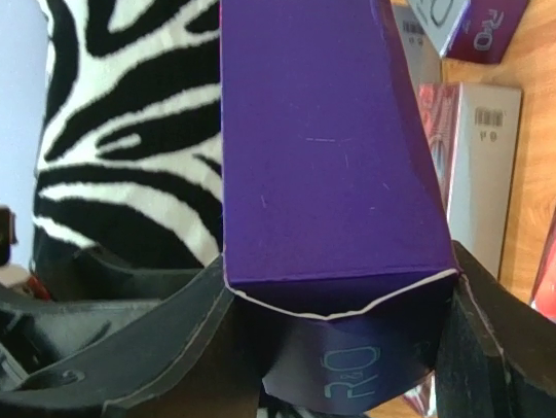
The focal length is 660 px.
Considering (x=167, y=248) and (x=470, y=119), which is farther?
(x=167, y=248)

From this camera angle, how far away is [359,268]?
10.8cm

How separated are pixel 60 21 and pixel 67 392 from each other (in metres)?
0.722

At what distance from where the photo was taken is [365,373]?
0.130 meters

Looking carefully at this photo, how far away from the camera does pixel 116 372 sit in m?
0.080

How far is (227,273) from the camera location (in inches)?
4.33

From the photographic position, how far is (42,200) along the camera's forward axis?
71.6 centimetres

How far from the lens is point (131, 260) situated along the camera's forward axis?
668 mm

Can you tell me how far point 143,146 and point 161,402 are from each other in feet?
2.006

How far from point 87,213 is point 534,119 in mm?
465

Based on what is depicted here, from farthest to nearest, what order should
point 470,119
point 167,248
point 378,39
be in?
1. point 167,248
2. point 470,119
3. point 378,39

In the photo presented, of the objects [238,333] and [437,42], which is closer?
[238,333]

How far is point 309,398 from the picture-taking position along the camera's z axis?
138 mm

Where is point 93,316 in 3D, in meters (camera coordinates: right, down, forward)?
(-0.100, 0.058, 0.379)

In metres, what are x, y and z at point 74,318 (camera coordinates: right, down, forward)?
(-0.110, 0.060, 0.380)

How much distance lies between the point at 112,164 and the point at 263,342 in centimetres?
57.8

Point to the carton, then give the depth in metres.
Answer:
[314, 71], 0.130 metres

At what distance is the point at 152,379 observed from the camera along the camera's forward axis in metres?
0.079
